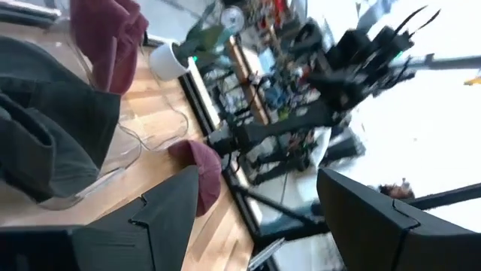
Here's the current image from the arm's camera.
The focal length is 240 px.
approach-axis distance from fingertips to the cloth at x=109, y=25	0.265 metres
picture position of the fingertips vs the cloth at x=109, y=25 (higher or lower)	lower
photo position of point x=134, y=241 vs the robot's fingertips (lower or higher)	lower
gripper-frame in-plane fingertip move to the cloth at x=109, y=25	0.193 metres left, then 0.086 metres up
